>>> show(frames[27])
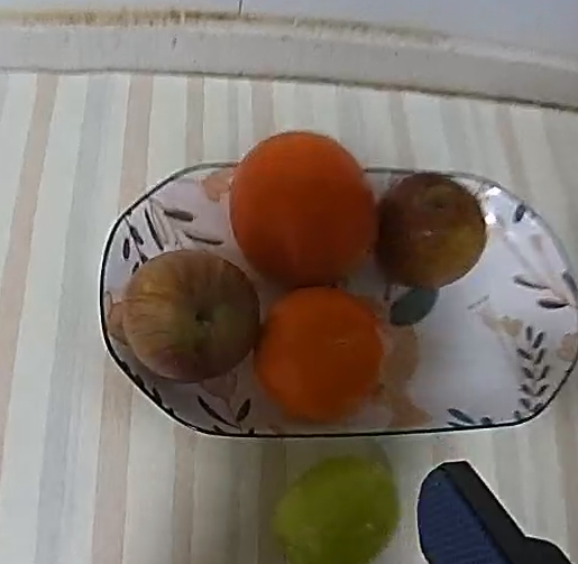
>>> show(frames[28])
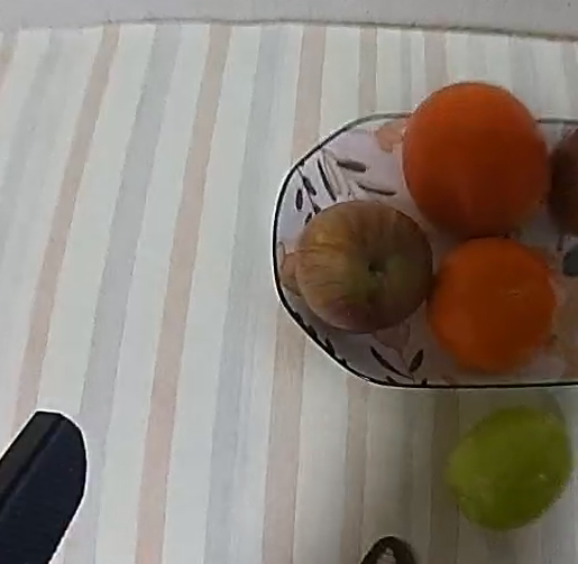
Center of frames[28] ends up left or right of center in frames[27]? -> left
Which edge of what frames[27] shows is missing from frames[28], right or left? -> right
